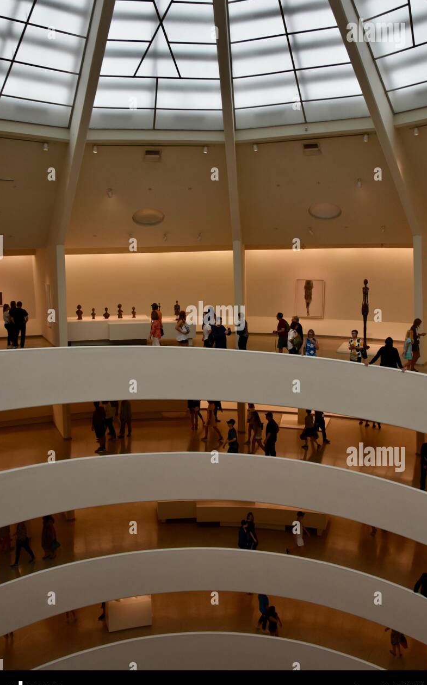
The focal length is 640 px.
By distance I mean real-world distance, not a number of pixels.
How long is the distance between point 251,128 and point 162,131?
301cm

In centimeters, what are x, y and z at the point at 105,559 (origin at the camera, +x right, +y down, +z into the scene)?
(-358, 720, 2121)

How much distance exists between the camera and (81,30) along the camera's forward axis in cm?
1803

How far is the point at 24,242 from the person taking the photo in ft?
81.3

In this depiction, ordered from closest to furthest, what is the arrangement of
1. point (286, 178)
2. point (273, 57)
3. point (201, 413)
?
point (273, 57)
point (286, 178)
point (201, 413)

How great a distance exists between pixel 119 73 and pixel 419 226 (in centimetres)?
1083

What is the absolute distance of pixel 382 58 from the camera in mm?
18237

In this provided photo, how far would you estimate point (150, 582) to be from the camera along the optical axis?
72.1 ft

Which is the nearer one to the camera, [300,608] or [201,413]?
[300,608]

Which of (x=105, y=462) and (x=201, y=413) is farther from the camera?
(x=201, y=413)

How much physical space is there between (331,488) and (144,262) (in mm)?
13600

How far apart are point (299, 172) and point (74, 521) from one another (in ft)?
50.3

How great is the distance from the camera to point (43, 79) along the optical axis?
63.4 feet

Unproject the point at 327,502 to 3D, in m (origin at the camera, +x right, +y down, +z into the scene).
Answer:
(3.65, 5.12, 20.45)

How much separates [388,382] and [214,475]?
275 inches

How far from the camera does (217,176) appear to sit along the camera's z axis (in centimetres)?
2293

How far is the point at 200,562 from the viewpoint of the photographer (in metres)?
22.1

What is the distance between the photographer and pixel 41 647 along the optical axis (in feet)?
69.2

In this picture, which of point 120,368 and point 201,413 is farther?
point 201,413

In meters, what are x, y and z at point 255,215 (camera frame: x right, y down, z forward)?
(1.61, -4.91, 24.52)

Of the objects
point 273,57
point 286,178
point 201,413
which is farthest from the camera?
point 201,413

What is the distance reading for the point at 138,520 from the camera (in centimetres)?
2474

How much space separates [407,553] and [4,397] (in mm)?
14153
